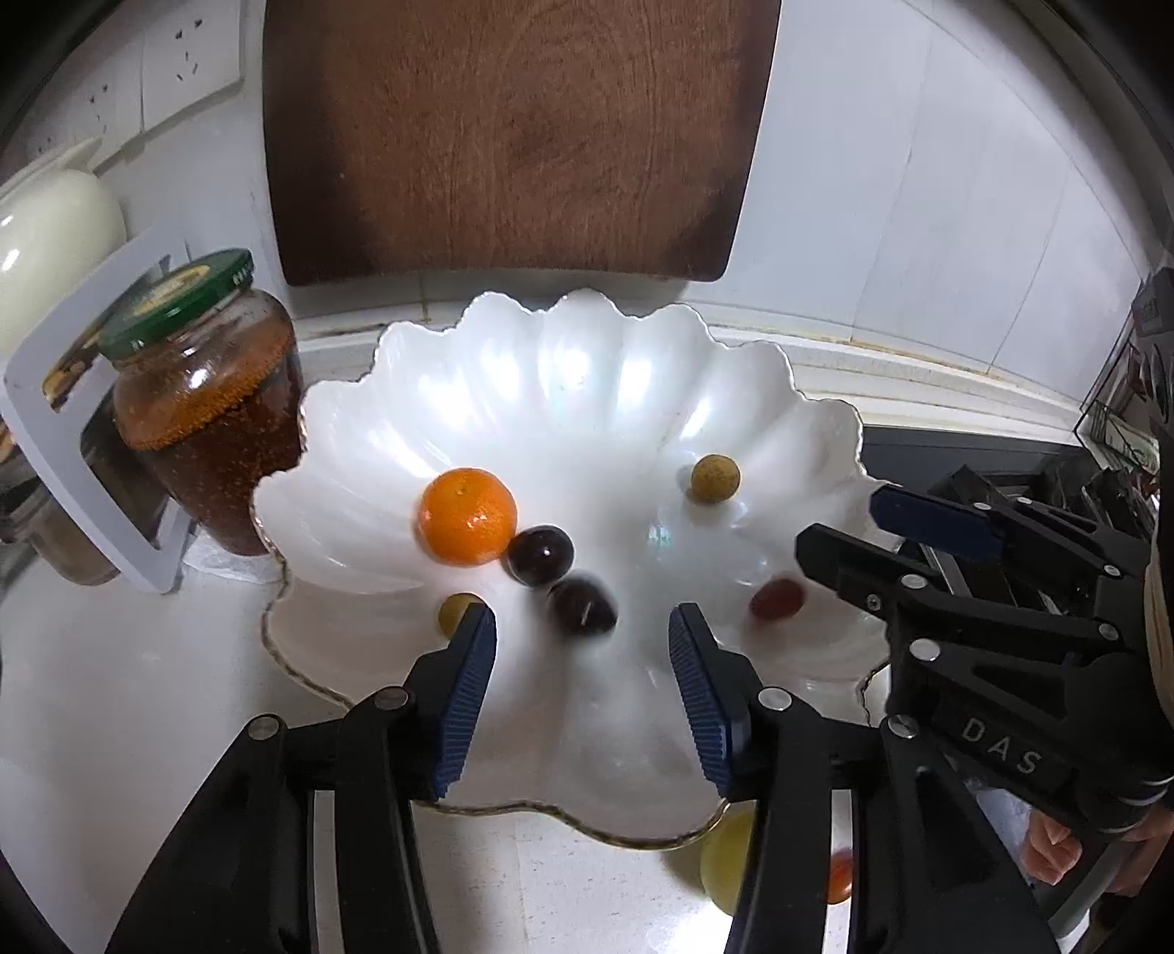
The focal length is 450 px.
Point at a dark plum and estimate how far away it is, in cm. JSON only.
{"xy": [582, 605], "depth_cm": 17.1}
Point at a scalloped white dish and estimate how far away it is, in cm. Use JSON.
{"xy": [587, 382], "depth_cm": 27.8}
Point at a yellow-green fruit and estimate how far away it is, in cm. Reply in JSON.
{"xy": [726, 855], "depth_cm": 10.9}
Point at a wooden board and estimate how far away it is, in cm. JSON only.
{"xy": [513, 139], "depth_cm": 17.0}
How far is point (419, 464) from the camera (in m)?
0.228
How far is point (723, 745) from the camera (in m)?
0.069
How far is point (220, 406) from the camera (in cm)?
13.5
